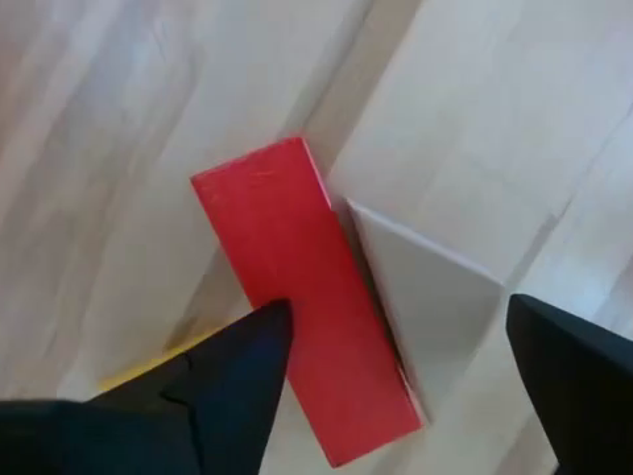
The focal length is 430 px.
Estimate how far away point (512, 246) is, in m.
0.13
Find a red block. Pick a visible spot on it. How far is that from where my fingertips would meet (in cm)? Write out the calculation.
Where the fingertips would meet: at (396, 316), depth ~ 11.0 cm
Red block: at (263, 193), depth ~ 9.9 cm
Ahead = object depth - fingertip depth = 9.9 - 11.0 = -1.1 cm
Right of the fingertips ~ -3.2 cm
Down from the fingertips ~ -3.0 cm
Distance = sqrt(ahead**2 + right**2 + down**2) = sqrt((-1.1)**2 + (-3.2)**2 + (-3.0)**2) = 4.5 cm
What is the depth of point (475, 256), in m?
0.13
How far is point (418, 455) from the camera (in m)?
0.14
